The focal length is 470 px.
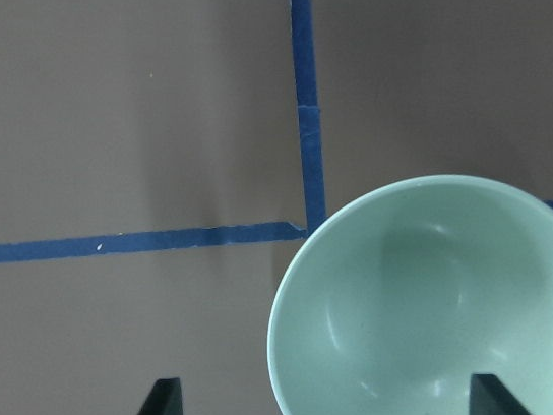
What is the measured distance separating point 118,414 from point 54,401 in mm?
34

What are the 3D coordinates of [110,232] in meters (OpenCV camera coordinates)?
(-0.082, 0.012, 0.234)

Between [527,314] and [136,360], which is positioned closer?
[527,314]

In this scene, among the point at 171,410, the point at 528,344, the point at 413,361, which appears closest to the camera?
the point at 171,410

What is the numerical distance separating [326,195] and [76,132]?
0.123 m

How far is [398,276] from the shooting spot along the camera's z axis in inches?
8.93

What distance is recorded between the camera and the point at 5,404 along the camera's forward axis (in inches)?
9.79

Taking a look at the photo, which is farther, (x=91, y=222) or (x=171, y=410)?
(x=91, y=222)

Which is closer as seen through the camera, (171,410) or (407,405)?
(171,410)

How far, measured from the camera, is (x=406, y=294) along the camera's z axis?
229 millimetres

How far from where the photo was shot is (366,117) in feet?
0.735

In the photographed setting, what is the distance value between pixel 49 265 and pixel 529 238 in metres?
0.222

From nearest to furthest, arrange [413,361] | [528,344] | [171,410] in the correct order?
1. [171,410]
2. [528,344]
3. [413,361]

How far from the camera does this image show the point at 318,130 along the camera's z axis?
0.737 feet

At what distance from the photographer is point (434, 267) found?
0.741ft

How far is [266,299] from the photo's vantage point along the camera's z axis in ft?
0.783

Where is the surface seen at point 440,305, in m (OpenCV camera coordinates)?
(0.081, 0.048, 0.229)

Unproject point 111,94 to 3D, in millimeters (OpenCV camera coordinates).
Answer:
(-77, -53, 224)

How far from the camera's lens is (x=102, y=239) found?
0.770 feet

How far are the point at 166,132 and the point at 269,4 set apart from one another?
7.6 cm

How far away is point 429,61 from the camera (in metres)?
0.219

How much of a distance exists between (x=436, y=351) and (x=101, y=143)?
0.192 meters

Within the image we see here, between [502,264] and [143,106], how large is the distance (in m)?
0.182
